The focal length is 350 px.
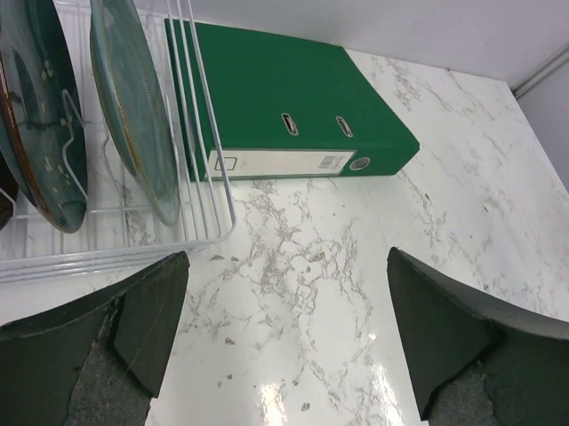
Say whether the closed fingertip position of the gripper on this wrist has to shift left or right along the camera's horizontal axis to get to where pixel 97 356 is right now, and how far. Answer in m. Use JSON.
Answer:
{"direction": "left", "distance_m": 0.043}

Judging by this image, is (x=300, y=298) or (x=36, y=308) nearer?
(x=36, y=308)

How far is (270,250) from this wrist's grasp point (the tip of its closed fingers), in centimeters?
27.4

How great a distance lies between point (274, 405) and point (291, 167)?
0.270 meters

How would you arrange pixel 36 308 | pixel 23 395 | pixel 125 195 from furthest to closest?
pixel 125 195 > pixel 36 308 > pixel 23 395

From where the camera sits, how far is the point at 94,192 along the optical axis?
37.5 cm

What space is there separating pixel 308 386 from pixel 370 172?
304 mm

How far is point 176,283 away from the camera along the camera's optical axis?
0.135 metres

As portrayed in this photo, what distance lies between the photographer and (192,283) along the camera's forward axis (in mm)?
372

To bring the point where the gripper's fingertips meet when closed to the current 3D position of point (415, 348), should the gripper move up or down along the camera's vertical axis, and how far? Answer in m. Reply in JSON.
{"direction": "down", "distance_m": 0.026}

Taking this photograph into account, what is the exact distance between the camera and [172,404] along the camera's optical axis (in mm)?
318

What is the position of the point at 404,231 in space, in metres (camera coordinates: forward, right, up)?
(0.513, 0.169, -0.025)

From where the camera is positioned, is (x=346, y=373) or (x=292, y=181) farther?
(x=292, y=181)

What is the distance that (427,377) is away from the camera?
10.4cm

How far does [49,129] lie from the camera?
0.273 m

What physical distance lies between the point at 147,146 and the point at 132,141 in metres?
0.040

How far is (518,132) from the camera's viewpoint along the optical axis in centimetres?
76.6

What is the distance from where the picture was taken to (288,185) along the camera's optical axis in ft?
1.545

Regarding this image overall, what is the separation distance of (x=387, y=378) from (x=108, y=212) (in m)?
0.367

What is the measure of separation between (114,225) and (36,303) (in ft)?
0.322

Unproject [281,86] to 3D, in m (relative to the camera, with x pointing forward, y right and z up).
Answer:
(0.479, -0.011, 0.176)

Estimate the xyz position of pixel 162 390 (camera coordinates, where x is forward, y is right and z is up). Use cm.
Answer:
(32.0, -11.8, -16.4)

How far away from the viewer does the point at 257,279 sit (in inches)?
15.76

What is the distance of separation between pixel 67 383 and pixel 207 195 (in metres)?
0.362

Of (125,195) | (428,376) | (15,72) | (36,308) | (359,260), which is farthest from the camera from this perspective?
(359,260)

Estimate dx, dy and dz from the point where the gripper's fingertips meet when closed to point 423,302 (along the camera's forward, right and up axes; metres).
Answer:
(-0.043, 0.043, -0.009)

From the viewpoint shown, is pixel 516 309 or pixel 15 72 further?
pixel 15 72
